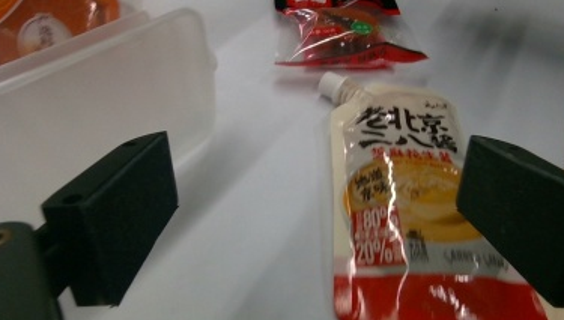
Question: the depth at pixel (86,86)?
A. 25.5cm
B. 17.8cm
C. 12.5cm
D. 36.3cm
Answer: C

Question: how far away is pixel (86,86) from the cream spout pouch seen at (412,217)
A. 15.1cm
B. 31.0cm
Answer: A

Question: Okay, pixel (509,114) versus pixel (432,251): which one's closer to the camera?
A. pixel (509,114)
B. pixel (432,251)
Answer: B

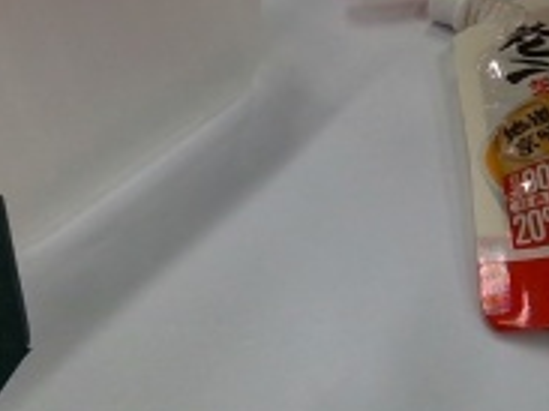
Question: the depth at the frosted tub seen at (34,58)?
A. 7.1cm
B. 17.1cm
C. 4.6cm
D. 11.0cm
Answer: B

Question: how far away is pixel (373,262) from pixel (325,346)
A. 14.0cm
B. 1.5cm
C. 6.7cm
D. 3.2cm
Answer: D

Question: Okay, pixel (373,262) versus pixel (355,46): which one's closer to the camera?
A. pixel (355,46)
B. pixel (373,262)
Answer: B

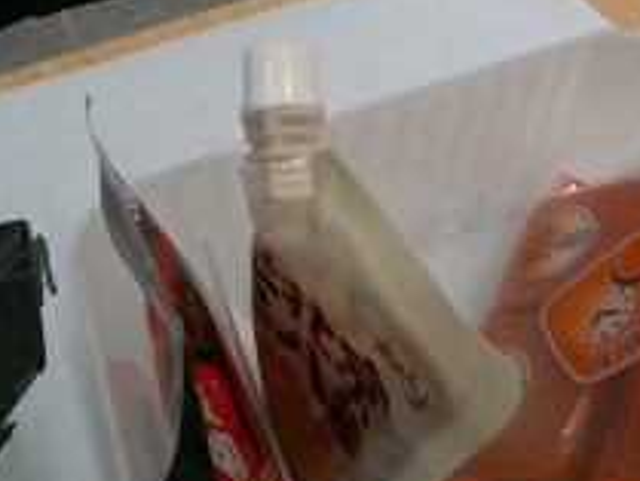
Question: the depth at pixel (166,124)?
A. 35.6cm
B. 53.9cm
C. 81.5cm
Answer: A

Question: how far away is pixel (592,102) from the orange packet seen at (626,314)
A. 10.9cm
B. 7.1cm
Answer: A

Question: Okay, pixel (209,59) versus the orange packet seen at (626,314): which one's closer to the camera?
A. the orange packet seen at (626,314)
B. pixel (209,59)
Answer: A

